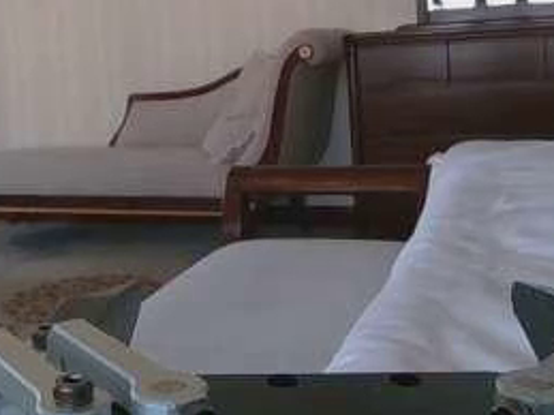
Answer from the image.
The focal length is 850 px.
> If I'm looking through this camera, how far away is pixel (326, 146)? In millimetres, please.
3757
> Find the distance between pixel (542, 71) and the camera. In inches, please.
120.5
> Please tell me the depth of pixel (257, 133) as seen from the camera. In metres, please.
3.230
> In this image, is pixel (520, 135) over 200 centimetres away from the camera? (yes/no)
yes
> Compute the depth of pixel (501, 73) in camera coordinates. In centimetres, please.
310.3
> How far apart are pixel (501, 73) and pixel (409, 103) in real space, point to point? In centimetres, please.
36.3
